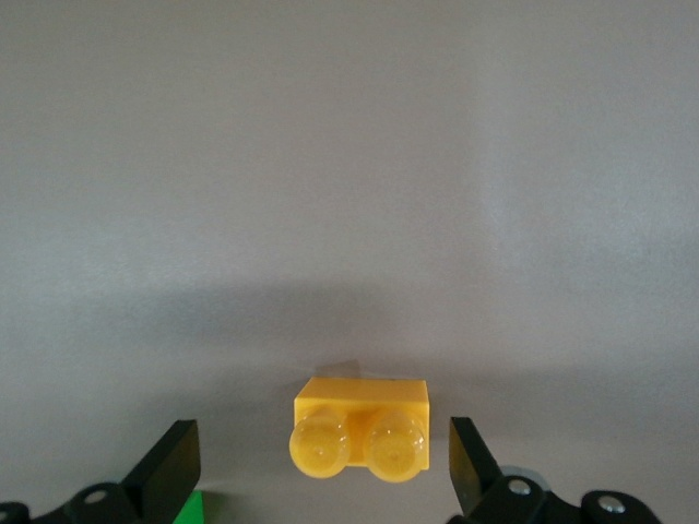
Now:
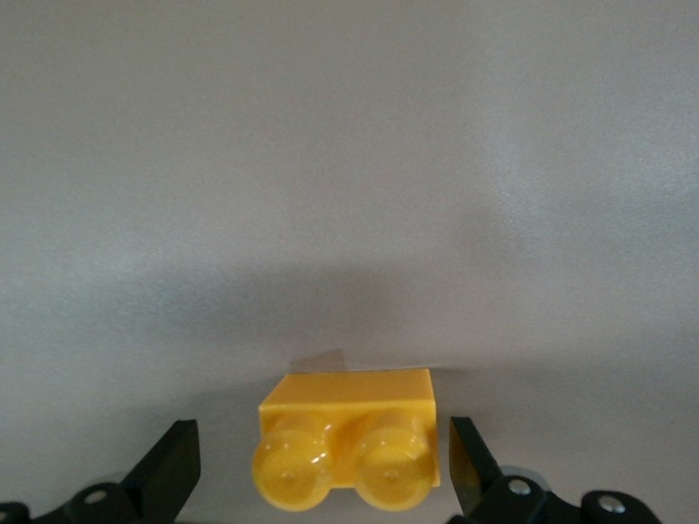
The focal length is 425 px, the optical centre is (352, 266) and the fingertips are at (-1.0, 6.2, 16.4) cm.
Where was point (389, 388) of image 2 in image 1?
[394, 392]
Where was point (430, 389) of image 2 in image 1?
[426, 395]
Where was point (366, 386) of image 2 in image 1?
[376, 390]
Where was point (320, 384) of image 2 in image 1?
[340, 386]
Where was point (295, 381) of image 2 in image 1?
[319, 382]
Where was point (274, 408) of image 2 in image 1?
[305, 401]
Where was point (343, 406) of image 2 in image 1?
[358, 403]
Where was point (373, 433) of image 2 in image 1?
[382, 424]
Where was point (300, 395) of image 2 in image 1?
[325, 393]
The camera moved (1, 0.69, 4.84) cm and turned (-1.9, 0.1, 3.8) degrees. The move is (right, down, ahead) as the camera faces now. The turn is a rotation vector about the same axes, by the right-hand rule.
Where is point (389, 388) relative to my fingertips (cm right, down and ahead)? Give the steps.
Match in image 1: (394, 392)
Lens distortion: small
Without the rotation = (394, 392) rotated by (1.9, -0.1, -3.8) degrees = (401, 374)
Parallax in y = 374 − 388 = -14 px
Pixels from centre = 374 − 266 = 108 px
Depth = (focal length × move down − pixels from centre × move ahead) / parallax = (425 × 0.69 − 108 × 4.84) / (-14) = (293.25 − 522.72) / (-14) = -229.47 / (-14) = 16.4 cm
Right of the camera = (x − centre x) × depth / focal length = (389 − 352) × 16.4 / 425 = 1.4 cm
Down from the camera = (y − centre y) × depth / focal length = (388 − 266) × 16.4 / 425 = 4.7 cm
From the fingertips = (right, down, depth) − fingertips = (1.4, 4.7, 16.4) − (-1.0, 6.2, 16.4) = (2.4, -1.5, 0.0) cm
Between the fingers? maybe
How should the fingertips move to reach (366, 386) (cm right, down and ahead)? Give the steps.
Match in image 1: (376, 390)
Lens distortion: small
Without the rotation = (376, 390) rotated by (1.9, -0.1, -3.8) degrees = (383, 373)
Parallax in x = 383 − 366 = 17 px
Pixels from centre = 383 − 352 = 31 px
Depth = (focal length × move right − pixels from centre × move ahead) / parallax = (425 × 1 − 31 × 4.84) / 17 = (425 − 150.04) / 17 = 274.96 / 17 = 16.2 cm
Right of the camera = (x − centre x) × depth / focal length = (366 − 352) × 16.2 / 425 = 0.5 cm
Down from the camera = (y − centre y) × depth / focal length = (386 − 266) × 16.2 / 425 = 4.6 cm
From the fingertips = (right, down, depth) − fingertips = (0.5, 4.6, 16.2) − (-1.0, 6.2, 16.4) = (1.5, -1.6, -0.2) cm
Between the fingers? maybe
